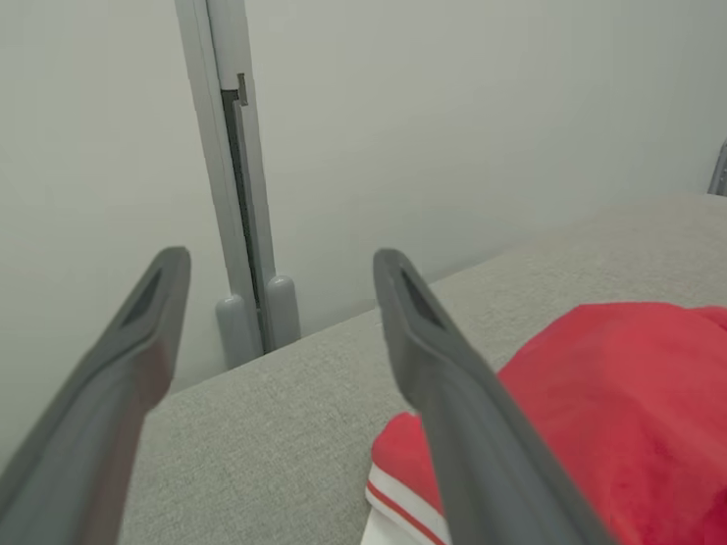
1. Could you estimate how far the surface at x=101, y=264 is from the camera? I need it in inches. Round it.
18 inches, roughly.
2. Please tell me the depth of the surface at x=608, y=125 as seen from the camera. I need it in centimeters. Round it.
Roughly 81 centimeters.
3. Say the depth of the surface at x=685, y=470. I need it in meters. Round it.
The surface at x=685, y=470 sits about 0.14 meters away.
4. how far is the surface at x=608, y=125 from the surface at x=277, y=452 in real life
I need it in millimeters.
~778 millimeters
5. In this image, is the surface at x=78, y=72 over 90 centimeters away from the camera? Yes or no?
no
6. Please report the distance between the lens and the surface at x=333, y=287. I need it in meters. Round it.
Around 0.67 meters.
